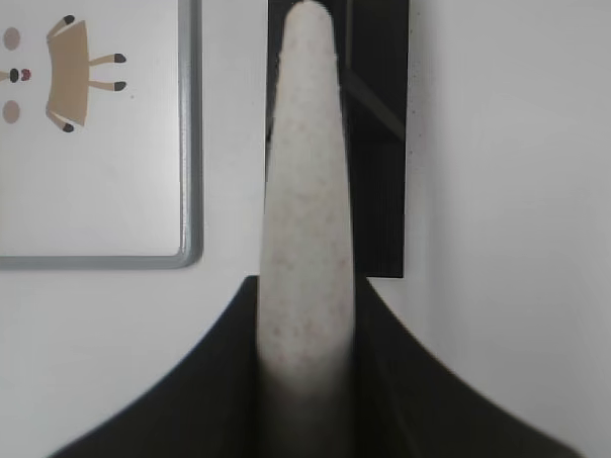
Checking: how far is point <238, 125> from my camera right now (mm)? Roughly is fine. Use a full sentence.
The camera sees point <238, 125> at a depth of 279 millimetres.

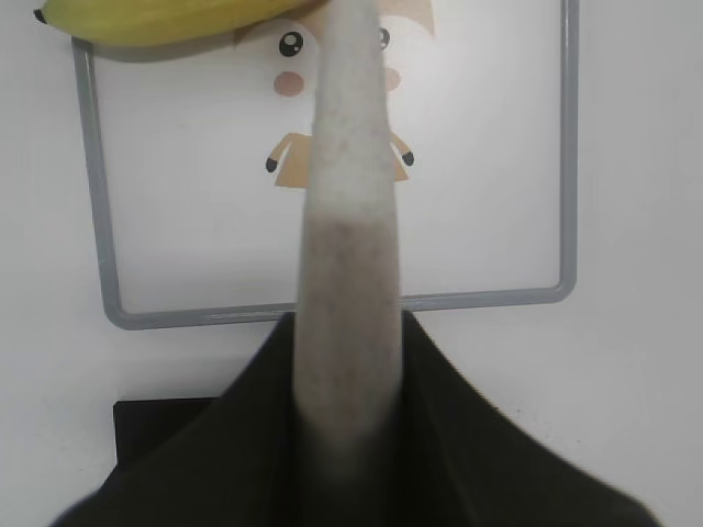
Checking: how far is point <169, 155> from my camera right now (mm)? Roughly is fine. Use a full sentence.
The camera sees point <169, 155> at a depth of 242 millimetres.

